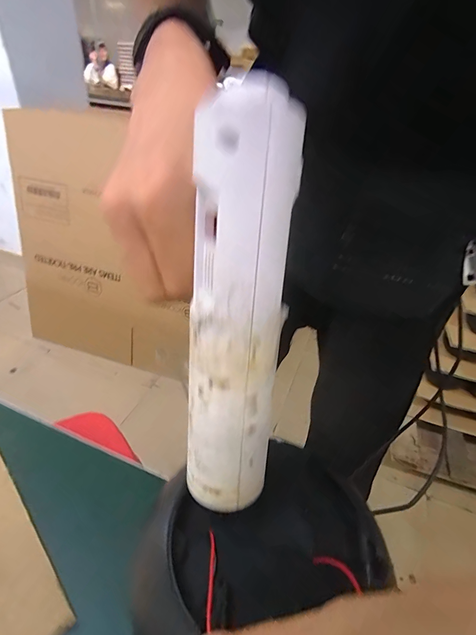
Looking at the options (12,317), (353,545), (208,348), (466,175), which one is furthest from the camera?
(12,317)

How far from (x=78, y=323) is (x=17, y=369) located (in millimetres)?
294

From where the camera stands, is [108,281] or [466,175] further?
[108,281]

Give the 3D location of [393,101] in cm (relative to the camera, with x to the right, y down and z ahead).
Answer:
(15.9, -22.1, 33.9)

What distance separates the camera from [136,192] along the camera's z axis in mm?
144

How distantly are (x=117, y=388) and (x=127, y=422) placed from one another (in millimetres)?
160

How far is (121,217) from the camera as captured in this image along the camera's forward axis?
1163mm

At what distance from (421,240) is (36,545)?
405 millimetres

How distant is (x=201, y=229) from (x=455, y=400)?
1.194 m

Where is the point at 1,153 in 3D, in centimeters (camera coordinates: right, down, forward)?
(-118.8, -82.1, 166.2)

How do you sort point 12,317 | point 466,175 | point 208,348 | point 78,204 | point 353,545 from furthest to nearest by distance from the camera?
point 12,317, point 78,204, point 466,175, point 353,545, point 208,348

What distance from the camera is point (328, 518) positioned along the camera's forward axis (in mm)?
177

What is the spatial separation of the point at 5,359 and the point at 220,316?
1537mm

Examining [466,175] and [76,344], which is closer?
[466,175]

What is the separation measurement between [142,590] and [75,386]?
1237 mm

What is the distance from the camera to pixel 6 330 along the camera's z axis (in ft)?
4.767

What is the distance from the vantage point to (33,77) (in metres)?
1.364

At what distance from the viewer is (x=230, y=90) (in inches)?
4.04

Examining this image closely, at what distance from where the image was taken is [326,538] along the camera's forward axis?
17.0cm

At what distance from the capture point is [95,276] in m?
1.250

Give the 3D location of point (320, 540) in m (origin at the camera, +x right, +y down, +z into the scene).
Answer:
(0.042, 0.115, 0.170)

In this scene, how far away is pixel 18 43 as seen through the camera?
127.2 cm
